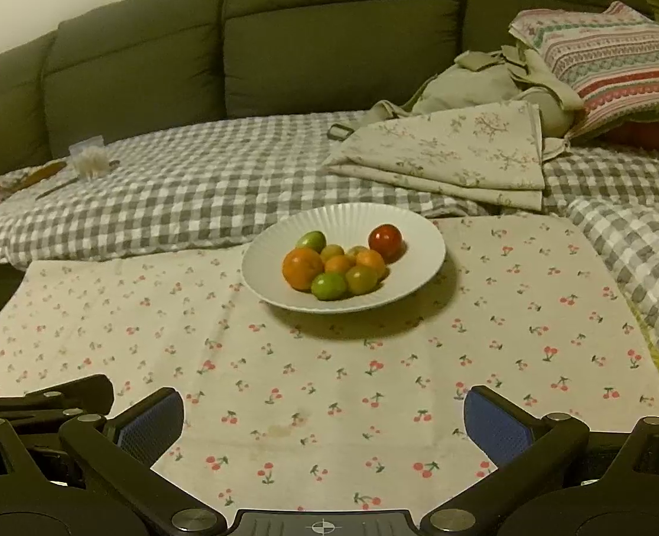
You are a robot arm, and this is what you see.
- quick q: the white ribbed plate at column 413, row 243 under 20 centimetres from the cam?
- No
- Camera distance of the cherry-print cloth at column 383, row 379? Roughly is fine.
- 35 centimetres
- Measure how far the spot at pixel column 207, row 383 and the white ribbed plate at column 413, row 243 are from each other. Roughly is fine.
- 26 centimetres
- Please tell me the depth of the spot at pixel column 1, row 103 as seen from the camera. Roughly is fine.
- 103 centimetres
- Can you tell me whether the spot at pixel column 304, row 417 or the spot at pixel column 445, row 134 is closer to the camera?
- The spot at pixel column 304, row 417
- closer to camera: the spot at pixel column 12, row 151 or the spot at pixel column 365, row 278?
- The spot at pixel column 365, row 278
- Hey, which is nearer the camera, the spot at pixel column 182, row 305 or the spot at pixel column 207, row 383?
- The spot at pixel column 207, row 383
